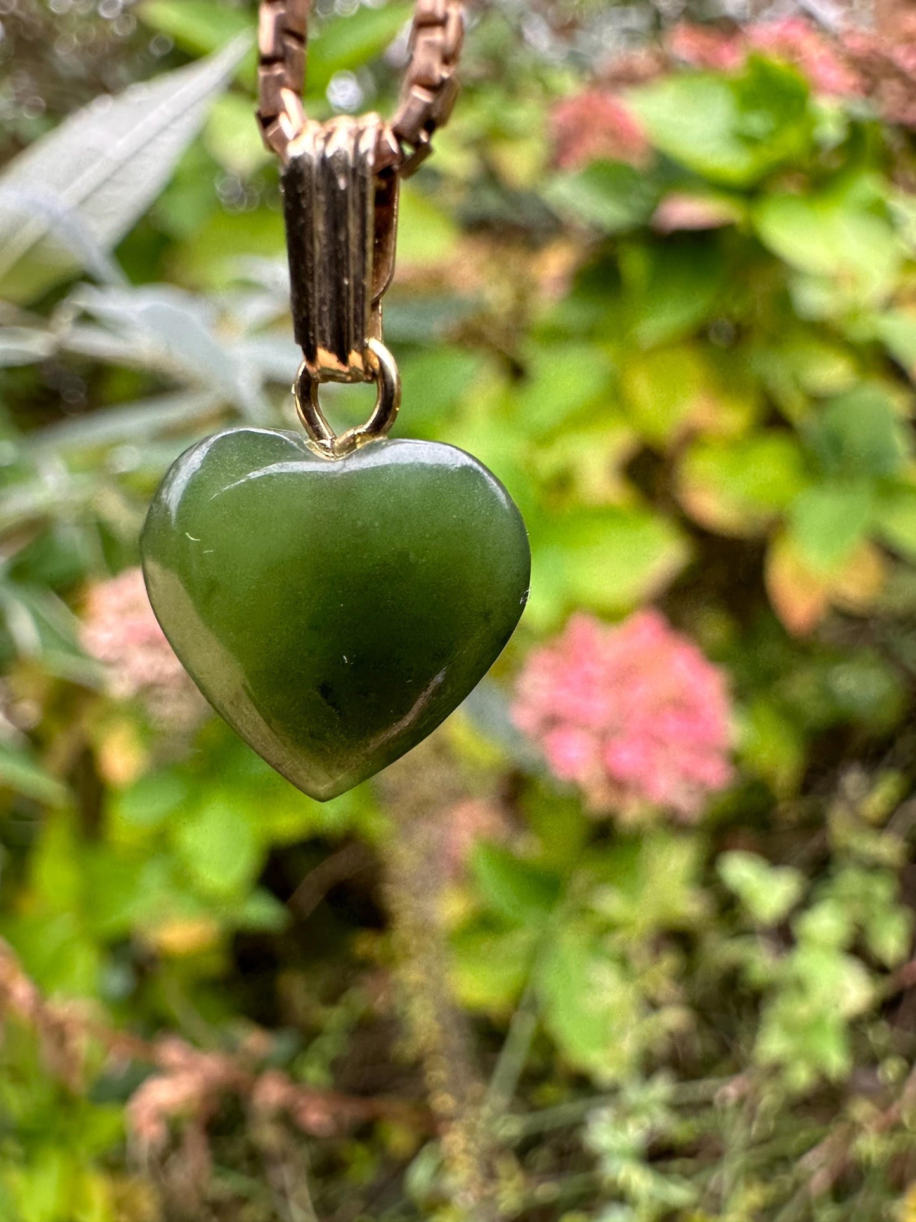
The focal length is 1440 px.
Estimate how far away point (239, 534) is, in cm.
5.8
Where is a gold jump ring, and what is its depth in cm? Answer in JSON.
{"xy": [362, 432], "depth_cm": 6.2}
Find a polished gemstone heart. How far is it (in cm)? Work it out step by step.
Pixel: (333, 593)
Edges: (146, 560), (516, 622)
Apparent span = √((516 - 146)² + (622 - 560)²) = 375 px
Physical span ≈ 1.5 cm
Distance from the camera = focal length · physical span / apparent span = 1440 · 1.5 / 375 = 5.8 cm
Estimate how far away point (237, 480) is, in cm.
5.8
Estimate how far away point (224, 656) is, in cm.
5.9
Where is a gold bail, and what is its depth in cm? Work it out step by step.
Pixel: (338, 242)
Edges: (338, 379), (343, 115)
Apparent span = √((343 - 338)² + (379 - 115)²) = 264 px
Physical span ≈ 1.1 cm
Distance from the camera = focal length · physical span / apparent span = 1440 · 1.1 / 264 = 6.0 cm
